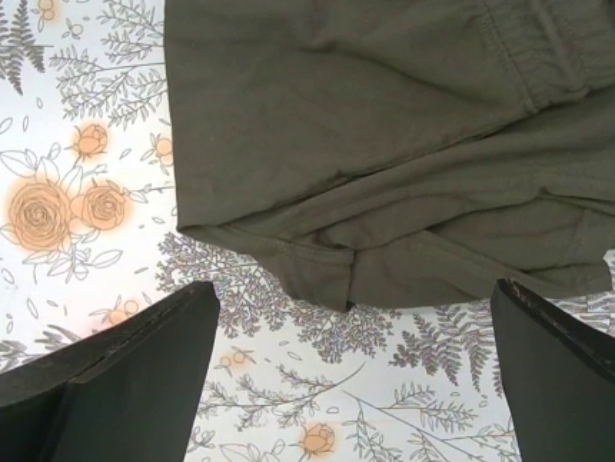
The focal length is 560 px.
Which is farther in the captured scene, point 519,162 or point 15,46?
point 15,46

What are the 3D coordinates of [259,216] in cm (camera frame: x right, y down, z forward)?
(-2.5, -0.8, 30.4)

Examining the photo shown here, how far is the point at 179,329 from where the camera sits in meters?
0.123

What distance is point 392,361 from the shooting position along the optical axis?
0.320m

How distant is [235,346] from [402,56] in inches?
7.44

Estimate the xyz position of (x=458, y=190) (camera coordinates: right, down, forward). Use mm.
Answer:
(79, -21, 286)

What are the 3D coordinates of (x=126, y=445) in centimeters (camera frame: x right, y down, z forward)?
(-3.0, 3.6, 9.7)

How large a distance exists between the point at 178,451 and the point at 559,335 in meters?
0.082

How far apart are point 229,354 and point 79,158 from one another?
146mm

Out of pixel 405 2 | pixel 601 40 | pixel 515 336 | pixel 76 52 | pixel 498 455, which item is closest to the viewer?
pixel 515 336

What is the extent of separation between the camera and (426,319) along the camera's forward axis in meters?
0.315

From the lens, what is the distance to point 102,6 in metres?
0.332

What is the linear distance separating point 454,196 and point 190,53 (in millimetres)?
161

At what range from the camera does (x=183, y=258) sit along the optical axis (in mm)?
337

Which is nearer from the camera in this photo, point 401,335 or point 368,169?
point 368,169

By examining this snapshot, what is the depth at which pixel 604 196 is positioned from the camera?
269mm

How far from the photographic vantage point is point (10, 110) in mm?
348

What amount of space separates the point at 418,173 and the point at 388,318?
0.086 metres

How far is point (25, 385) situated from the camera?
0.270 feet

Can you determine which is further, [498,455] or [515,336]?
[498,455]

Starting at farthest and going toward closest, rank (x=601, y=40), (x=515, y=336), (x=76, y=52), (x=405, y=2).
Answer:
(x=76, y=52)
(x=405, y=2)
(x=601, y=40)
(x=515, y=336)

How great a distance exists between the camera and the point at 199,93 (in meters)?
0.310

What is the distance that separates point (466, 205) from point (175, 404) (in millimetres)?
210
